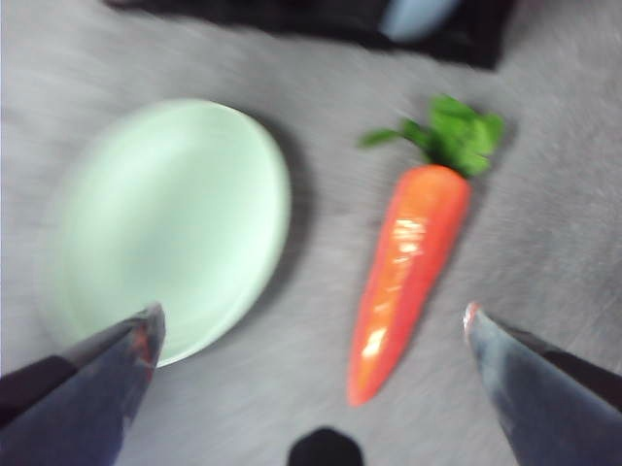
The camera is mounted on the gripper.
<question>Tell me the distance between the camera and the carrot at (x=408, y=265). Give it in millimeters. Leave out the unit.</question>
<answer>235</answer>
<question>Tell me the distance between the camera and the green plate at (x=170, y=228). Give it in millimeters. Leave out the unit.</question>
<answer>338</answer>
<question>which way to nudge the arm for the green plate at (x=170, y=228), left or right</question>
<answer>left</answer>
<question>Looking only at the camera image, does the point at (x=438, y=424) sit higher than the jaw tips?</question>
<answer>no</answer>
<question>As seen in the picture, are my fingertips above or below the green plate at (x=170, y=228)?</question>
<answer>below</answer>
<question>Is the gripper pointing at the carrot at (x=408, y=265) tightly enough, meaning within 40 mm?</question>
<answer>no</answer>
